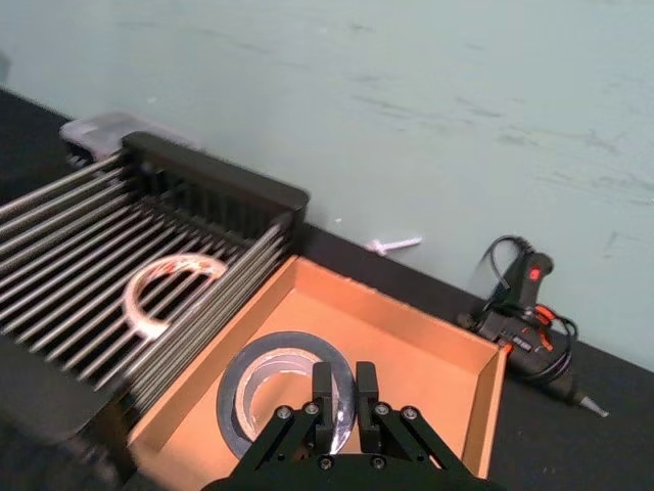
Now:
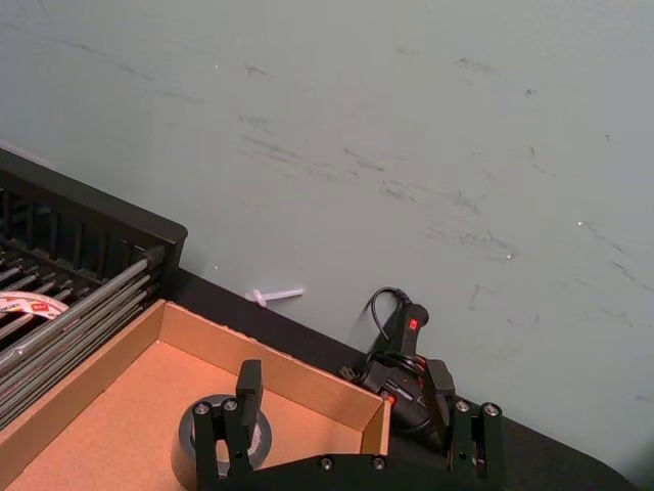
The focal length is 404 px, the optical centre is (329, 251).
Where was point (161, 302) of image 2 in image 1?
[294, 258]
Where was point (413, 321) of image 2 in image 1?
[534, 271]
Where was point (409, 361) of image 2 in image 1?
[528, 312]
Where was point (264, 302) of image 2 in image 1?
[383, 251]
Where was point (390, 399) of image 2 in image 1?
[507, 347]
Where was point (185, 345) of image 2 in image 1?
[316, 294]
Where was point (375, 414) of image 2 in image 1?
[491, 361]
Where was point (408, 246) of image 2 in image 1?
[530, 193]
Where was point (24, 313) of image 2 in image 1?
[193, 271]
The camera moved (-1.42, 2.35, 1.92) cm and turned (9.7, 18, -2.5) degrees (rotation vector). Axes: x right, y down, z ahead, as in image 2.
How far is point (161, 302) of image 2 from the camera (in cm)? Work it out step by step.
Same point in image 1: (294, 258)
Lens distortion: small
Without the rotation = (294, 258) rotated by (-9.7, -18, 2.5) degrees = (154, 327)
Parallax in y = 327 - 302 = 25 px
Pixels from centre = 327 - 251 = 76 px
Depth = (focal length · move down - pixels from centre · move ahead) / parallax = (404 · 2.35 - 76 · 1.92) / 25 = (949.4 - 145.92) / 25 = 803.48 / 25 = 32.1 cm
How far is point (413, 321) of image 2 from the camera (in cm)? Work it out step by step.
Same point in image 1: (534, 271)
Lens distortion: small
Without the rotation = (534, 271) rotated by (-9.7, -18, 2.5) degrees = (393, 342)
Parallax in y = 342 - 321 = 21 px
Pixels from centre = 342 - 251 = 91 px
Depth = (focal length · move down - pixels from centre · move ahead) / parallax = (404 · 2.35 - 91 · 1.92) / 21 = (949.4 - 174.72) / 21 = 774.68 / 21 = 36.9 cm
